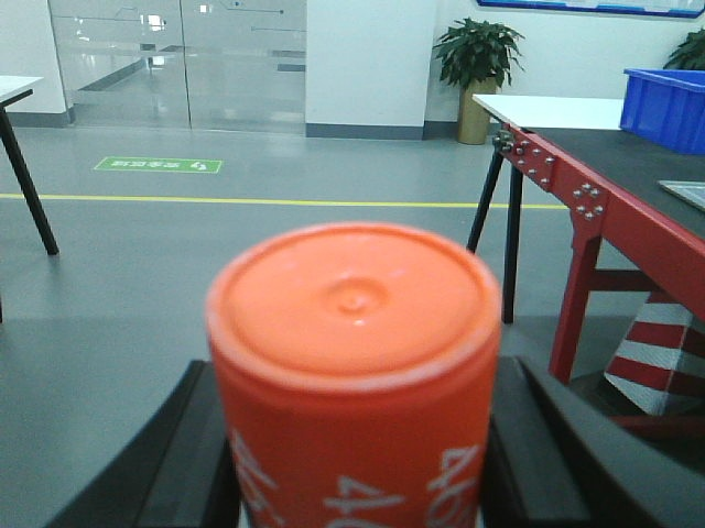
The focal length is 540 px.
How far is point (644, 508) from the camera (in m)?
0.064
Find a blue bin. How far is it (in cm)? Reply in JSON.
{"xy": [662, 99], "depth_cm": 151.6}
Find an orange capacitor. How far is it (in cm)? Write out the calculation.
Location: (353, 352)
Edges: (216, 375), (495, 375)
Size in pixels = 495 - 216 = 279 px
Physical size ≈ 4.0 cm
Distance = focal length · physical size / size in pixels = 540 · 4.0 / 279 = 7.7 cm
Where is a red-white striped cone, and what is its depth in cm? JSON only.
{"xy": [651, 363], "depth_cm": 141.7}
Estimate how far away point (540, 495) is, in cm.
7.4
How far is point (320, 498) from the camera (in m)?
0.073
